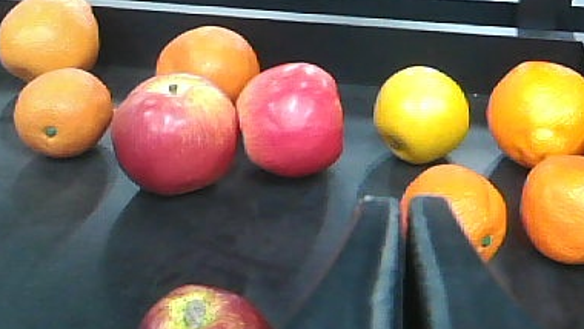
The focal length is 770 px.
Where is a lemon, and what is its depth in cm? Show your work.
Location: (421, 114)
Opposite edges: (393, 74), (449, 151)
Span in the image = sqrt((449 - 393)^2 + (151 - 74)^2) = 95 px
Real span: about 8.2 cm
Distance = focal length * real span / span in the image = 770 * 8.2 / 95 = 66.5 cm
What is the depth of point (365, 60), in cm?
80.6
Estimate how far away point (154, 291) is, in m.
0.509
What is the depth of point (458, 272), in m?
0.093
